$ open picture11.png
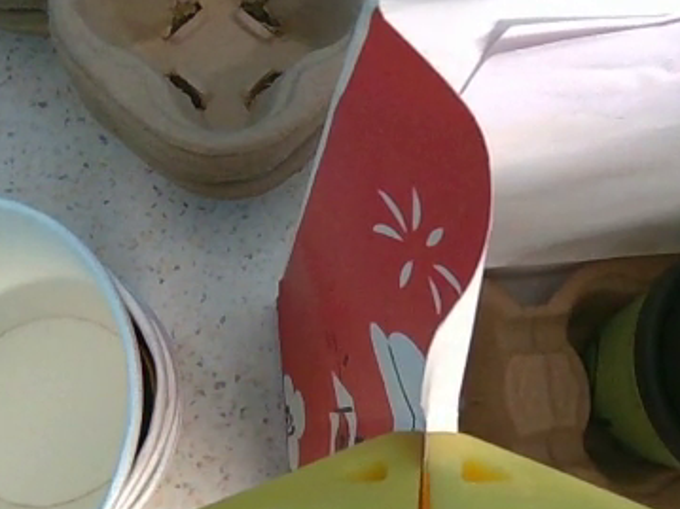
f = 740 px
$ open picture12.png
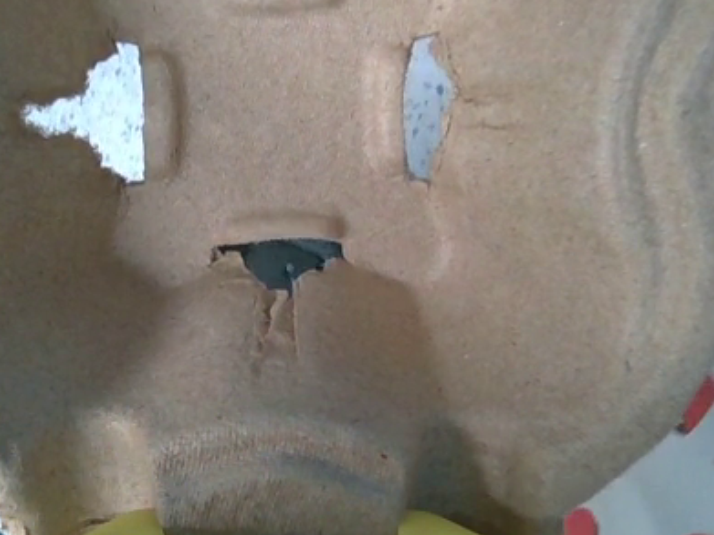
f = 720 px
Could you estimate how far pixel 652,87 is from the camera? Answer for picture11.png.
127 millimeters
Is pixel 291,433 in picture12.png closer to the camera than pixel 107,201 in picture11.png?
yes
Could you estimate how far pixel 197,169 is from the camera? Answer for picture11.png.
268 millimeters
